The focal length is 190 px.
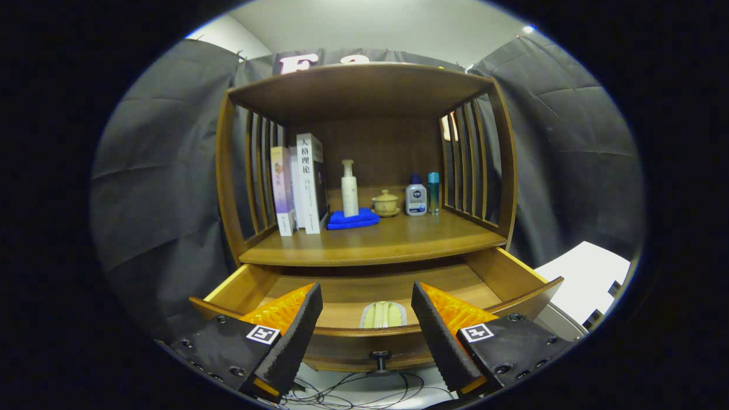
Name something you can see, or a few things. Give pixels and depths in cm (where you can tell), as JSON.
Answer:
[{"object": "white bottle", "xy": [416, 198], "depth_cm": 54.7}, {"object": "pale packet", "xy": [383, 315]}, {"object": "tan lidded cup", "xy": [386, 202], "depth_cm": 54.4}, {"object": "drawer", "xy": [376, 285], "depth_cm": 38.3}, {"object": "cream pump bottle", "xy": [349, 189], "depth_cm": 53.2}, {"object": "bright blue cloth", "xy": [353, 220], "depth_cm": 48.4}]

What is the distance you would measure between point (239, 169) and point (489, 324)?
102.1cm

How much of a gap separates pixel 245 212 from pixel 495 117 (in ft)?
3.38

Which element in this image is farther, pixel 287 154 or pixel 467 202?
pixel 467 202

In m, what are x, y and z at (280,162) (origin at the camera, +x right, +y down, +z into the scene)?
(-0.195, -0.114, 0.406)

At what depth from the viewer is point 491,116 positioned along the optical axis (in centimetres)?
93.4

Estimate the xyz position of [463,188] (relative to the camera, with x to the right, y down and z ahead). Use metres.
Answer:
(0.279, -0.054, 0.490)

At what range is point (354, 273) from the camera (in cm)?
44.5

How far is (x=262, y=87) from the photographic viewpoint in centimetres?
26.7

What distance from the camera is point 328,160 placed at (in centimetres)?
61.6

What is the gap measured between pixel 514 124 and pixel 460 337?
129.7 centimetres

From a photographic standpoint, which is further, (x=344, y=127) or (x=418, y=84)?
(x=344, y=127)

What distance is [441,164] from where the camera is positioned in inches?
24.63

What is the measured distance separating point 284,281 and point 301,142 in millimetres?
386

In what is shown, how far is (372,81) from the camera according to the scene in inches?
12.42

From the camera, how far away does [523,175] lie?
76.9 centimetres

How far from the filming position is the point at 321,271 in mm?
457

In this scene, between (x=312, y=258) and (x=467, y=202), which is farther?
(x=467, y=202)
